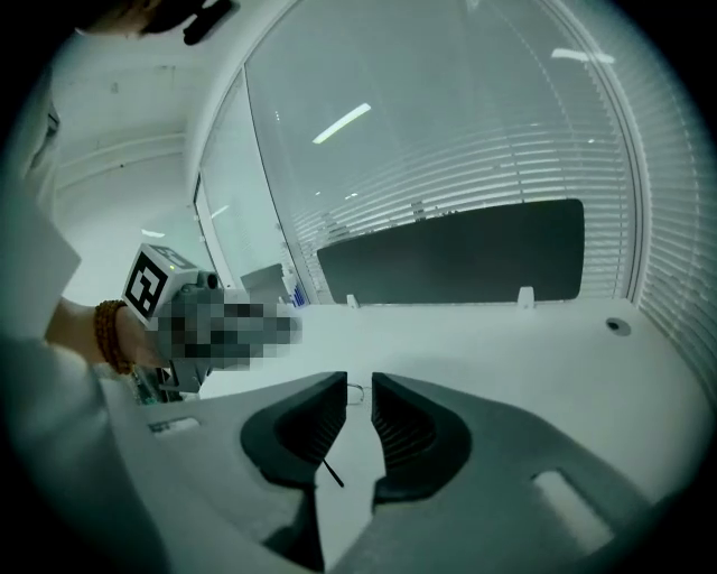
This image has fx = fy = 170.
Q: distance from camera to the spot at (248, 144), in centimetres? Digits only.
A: 63.5
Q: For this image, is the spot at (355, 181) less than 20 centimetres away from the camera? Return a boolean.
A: false
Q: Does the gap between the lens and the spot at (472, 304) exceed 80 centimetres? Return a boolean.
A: false
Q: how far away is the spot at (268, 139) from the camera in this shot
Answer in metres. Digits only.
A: 0.561
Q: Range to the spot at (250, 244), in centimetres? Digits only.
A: 94.5
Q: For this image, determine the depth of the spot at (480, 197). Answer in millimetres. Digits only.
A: 322
